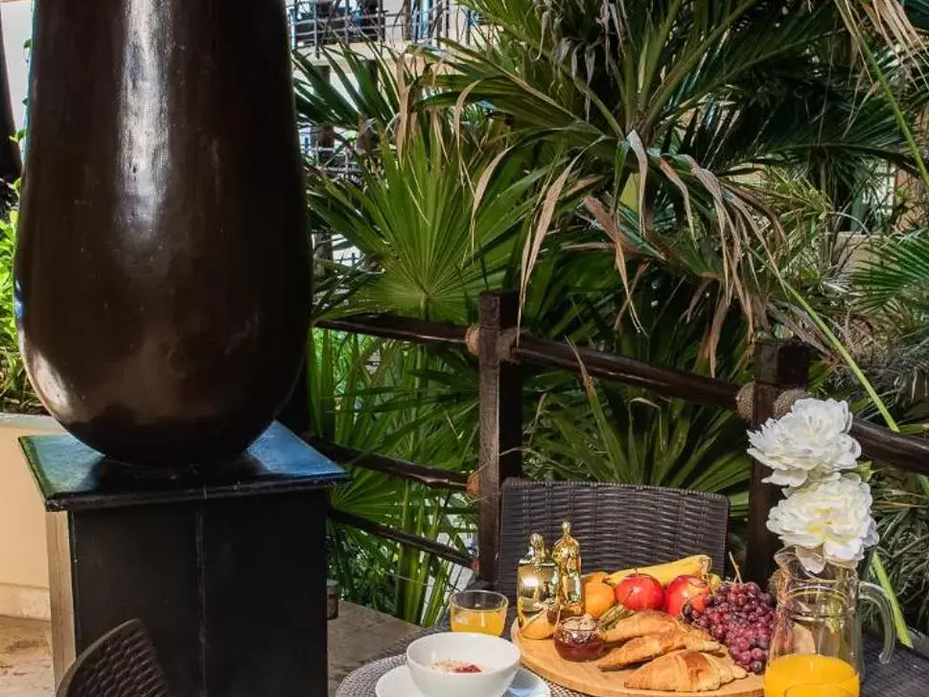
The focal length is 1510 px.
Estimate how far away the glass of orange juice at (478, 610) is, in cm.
221.7
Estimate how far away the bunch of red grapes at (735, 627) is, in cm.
217.6
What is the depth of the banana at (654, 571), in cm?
234.6
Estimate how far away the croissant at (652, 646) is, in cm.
212.7
